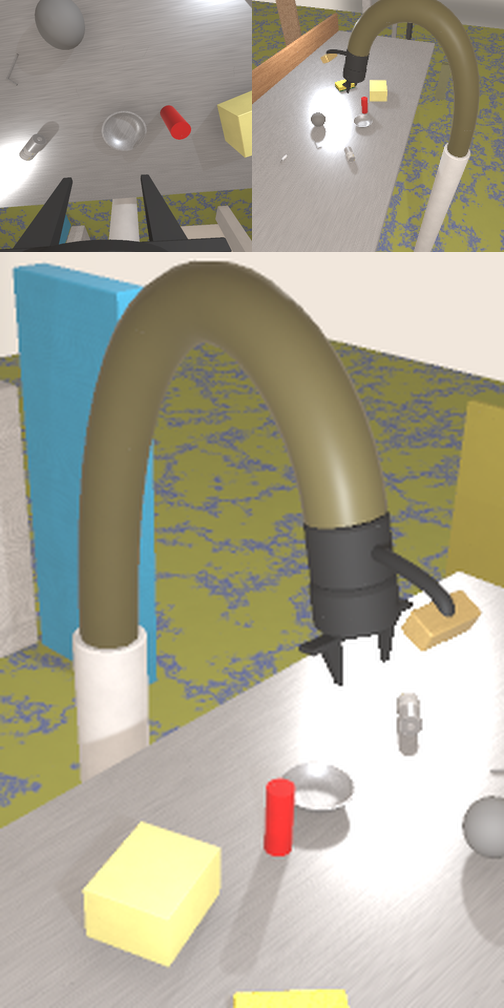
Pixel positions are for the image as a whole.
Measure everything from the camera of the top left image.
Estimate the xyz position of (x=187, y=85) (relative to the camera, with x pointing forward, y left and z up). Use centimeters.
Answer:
(24.3, -9.9, 6.5)

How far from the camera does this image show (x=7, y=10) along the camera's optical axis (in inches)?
7.84

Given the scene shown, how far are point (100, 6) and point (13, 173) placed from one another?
36.3 cm

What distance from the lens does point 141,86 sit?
243mm

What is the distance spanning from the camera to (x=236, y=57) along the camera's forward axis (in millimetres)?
225

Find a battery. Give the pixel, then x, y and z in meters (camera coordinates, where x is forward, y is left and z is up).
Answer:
(32,147), at (0.263, 0.167, -0.038)

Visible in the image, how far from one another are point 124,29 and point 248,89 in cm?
21.6

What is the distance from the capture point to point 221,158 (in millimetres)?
304

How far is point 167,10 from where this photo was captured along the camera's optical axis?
200 mm

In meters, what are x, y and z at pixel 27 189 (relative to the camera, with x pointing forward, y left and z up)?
(0.344, 0.230, -0.147)

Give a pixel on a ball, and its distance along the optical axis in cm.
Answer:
(59, 23), 16.0 cm

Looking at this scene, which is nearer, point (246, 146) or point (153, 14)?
point (153, 14)

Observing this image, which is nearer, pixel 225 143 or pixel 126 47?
pixel 126 47

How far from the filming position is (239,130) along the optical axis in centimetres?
21.9

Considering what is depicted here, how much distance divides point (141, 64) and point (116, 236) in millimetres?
441

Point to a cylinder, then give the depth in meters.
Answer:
[175,122], 0.197 meters

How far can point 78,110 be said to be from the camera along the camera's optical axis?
0.855 feet

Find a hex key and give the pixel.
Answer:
[11, 70]

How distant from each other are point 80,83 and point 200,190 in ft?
1.119

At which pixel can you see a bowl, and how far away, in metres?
(124, 131), 0.273 metres

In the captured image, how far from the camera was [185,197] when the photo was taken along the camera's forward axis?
170.7 centimetres

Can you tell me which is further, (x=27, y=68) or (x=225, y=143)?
(x=225, y=143)
